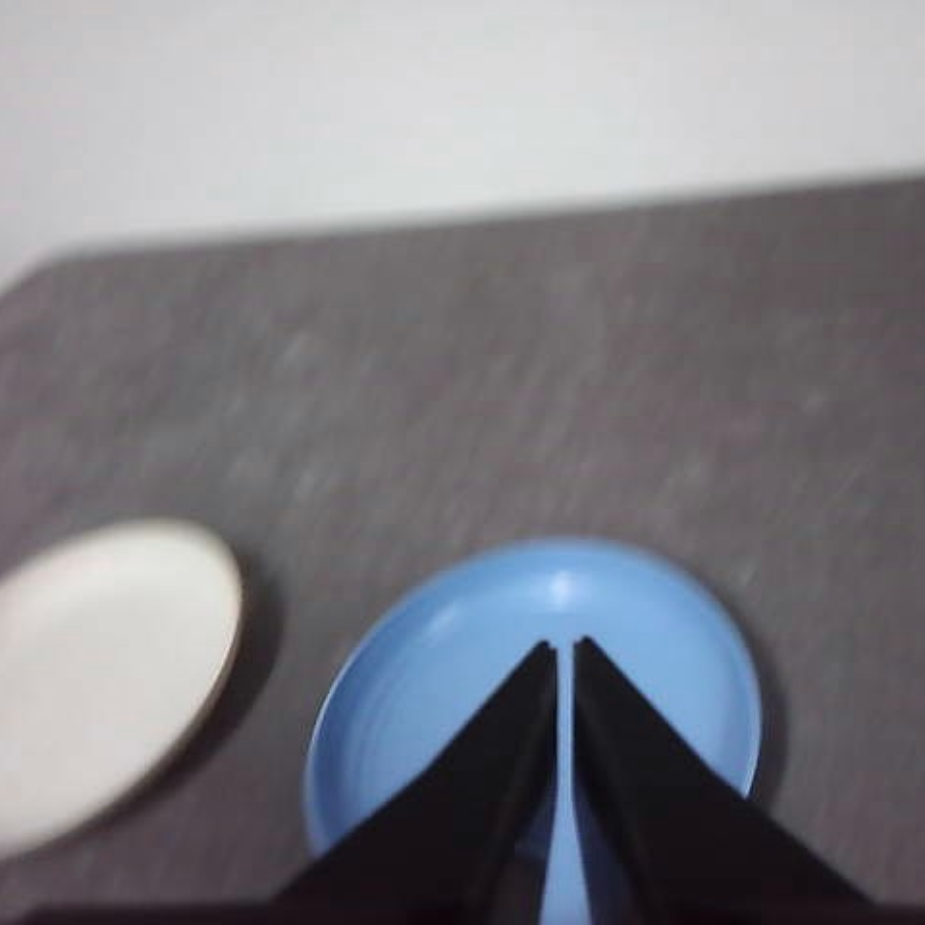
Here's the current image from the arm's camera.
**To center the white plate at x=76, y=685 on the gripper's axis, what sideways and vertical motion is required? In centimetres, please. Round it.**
Left 26 cm and down 21 cm.

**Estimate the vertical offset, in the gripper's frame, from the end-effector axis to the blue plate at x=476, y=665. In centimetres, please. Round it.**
Down 18 cm.

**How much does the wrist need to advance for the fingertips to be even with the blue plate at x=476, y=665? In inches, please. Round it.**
Around 10 in.

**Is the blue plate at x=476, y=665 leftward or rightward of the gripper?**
Left.

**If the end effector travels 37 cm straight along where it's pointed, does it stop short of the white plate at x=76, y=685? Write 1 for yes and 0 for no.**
0

